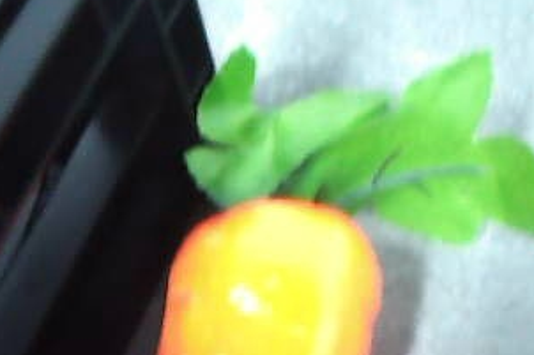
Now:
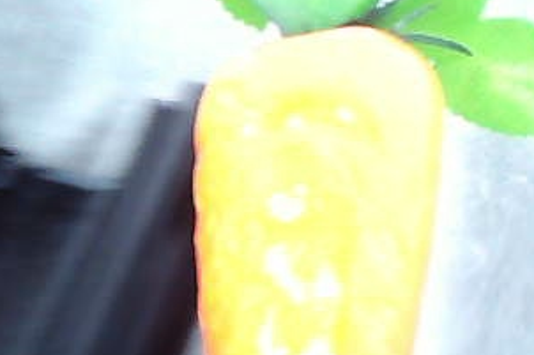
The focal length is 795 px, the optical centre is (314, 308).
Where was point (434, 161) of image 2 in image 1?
moved
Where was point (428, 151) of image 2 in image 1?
moved
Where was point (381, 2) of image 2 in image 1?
moved
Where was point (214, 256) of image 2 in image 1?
moved
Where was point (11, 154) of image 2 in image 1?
out of view
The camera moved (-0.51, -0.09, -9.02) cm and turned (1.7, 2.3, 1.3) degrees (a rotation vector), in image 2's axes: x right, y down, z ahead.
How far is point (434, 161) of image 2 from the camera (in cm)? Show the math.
In image 1: it moved, so can't triangulate
Depth by eye ≈ 11.7 cm
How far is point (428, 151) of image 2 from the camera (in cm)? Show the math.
In image 1: it moved, so can't triangulate
Depth by eye ≈ 11.5 cm
